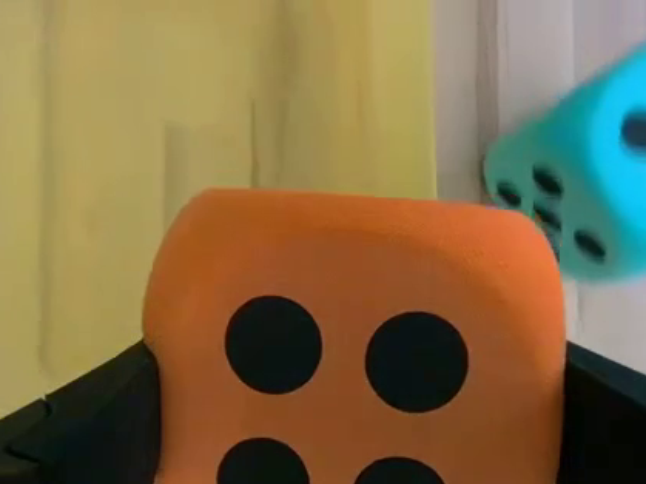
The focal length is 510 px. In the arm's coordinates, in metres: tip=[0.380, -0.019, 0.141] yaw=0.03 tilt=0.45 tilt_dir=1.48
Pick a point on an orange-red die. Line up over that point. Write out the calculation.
Orange-red die: pixel (355, 338)
Where the gripper would land: (354, 363)
Error right in the image: about -0.004 m
Error up in the image: about 0.007 m
Image right, in the arm's axes = (cos(yaw), sin(yaw)) = (cos(0.03), sin(0.03)) = (1.000, 0.030)
Image up, in the arm's axes = (-sin(yaw), cos(yaw)) = (-0.030, 1.000)
Move = error right * image right + error up * image up = -0.004 * (1.000, 0.030) + 0.007 * (-0.030, 1.000) = (-0.004, 0.007) m
New position = tip + move = (0.380, -0.019) + (-0.004, 0.007) = (0.376, -0.012) m
Length of the move = sqrt((-0.004)^2 + 0.007^2) = 0.008 m
Lined up already (within 0.02 m)? 0.008 < 0.02, so yes
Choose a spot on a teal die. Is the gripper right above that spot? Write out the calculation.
Teal die: pixel (637, 170)
Where the gripper would land: (354, 363)
Error right in the image: about 0.121 m
Error up in the image: about 0.067 m
Image right, in the arm's axes = (cos(yaw), sin(yaw)) = (cos(0.03), sin(0.03)) = (1.000, 0.030)
Image up, in the arm's axes = (-sin(yaw), cos(yaw)) = (-0.030, 1.000)
Move = error right * image right + error up * image up = 0.121 * (1.000, 0.030) + 0.067 * (-0.030, 1.000) = (0.119, 0.071) m
New position = tip + move = (0.380, -0.019) + (0.119, 0.071) = (0.499, 0.052) m
Length of the move = sqrt(0.119^2 + 0.071^2) = 0.139 m
Lined up (within 0.02 m)? 0.139 >= 0.02, so no
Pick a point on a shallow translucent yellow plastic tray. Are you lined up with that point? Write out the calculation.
Shallow translucent yellow plastic tray: pixel (122, 102)
Where the gripper would land: (354, 363)
Error right in the image: about -0.096 m
Error up in the image: about 0.118 m
Image right, in the arm's axes = (cos(yaw), sin(yaw)) = (cos(0.03), sin(0.03)) = (1.000, 0.030)
Image up, in the arm's axes = (-sin(yaw), cos(yaw)) = (-0.030, 1.000)
Move = error right * image right + error up * image up = -0.096 * (1.000, 0.030) + 0.118 * (-0.030, 1.000) = (-0.100, 0.115) m
New position = tip + move = (0.380, -0.019) + (-0.100, 0.115) = (0.280, 0.096) m
Length of the move = sqrt((-0.100)^2 + 0.115^2) = 0.152 m
Lined up (within 0.02 m)? 0.152 >= 0.02, so no
